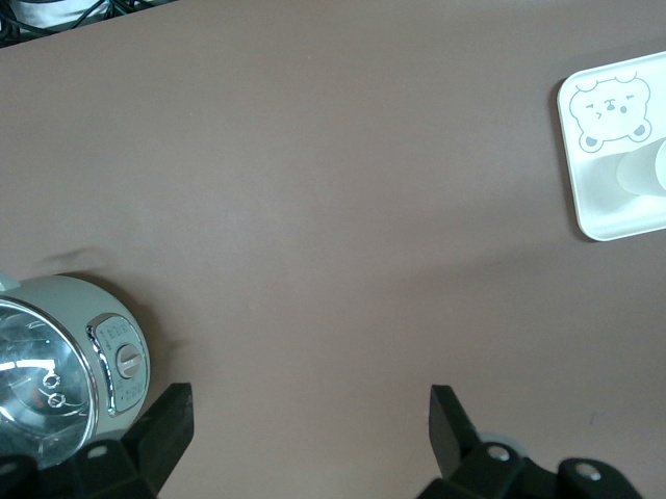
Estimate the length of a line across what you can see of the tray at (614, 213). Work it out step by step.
True size: about 22.5 cm
Opposite edges: (611, 64), (611, 239)
Size in the image = 239 - 64 = 175 px
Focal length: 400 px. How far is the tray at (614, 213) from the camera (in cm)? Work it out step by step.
Distance from the camera = focal length * true size / size in the image = 400 * 22.5 / 175 = 51.4 cm
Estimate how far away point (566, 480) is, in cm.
9.5
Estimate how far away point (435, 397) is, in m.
0.14
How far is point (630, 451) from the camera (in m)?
0.56
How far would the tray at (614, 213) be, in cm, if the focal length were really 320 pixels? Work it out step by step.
Distance from the camera = focal length * true size / size in the image = 320 * 22.5 / 175 = 41.1 cm
